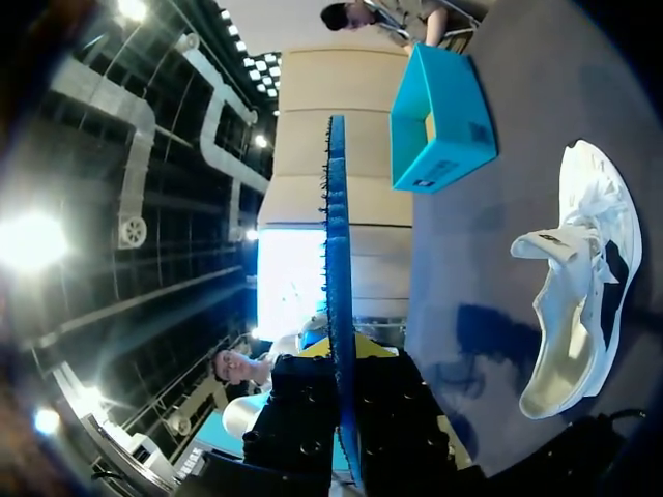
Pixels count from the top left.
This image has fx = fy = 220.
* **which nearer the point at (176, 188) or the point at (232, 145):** point at (176, 188)
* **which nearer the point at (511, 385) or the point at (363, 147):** point at (511, 385)
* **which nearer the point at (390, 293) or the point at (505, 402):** point at (505, 402)
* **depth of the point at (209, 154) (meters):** 3.96
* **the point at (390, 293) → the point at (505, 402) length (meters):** 1.88
